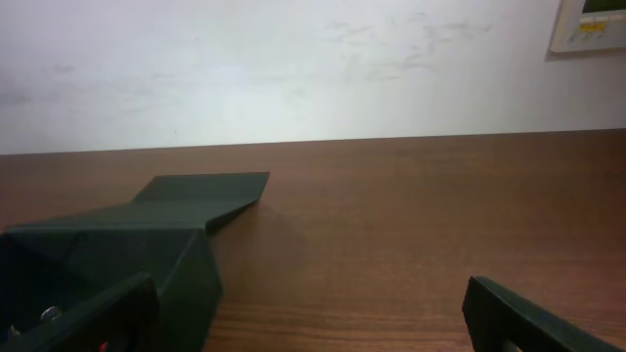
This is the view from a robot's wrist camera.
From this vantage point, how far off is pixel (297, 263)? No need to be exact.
36 cm.
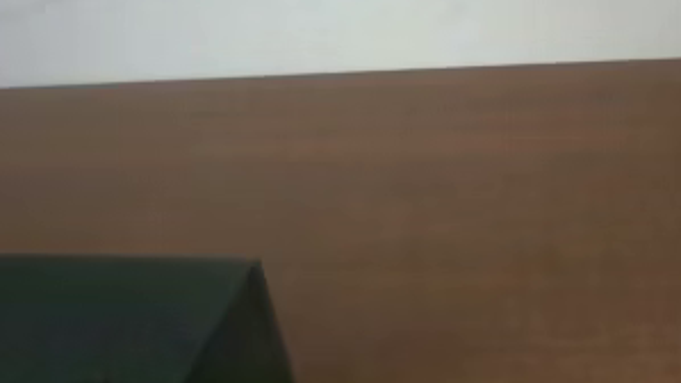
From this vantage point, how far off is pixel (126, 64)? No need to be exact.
72 cm.
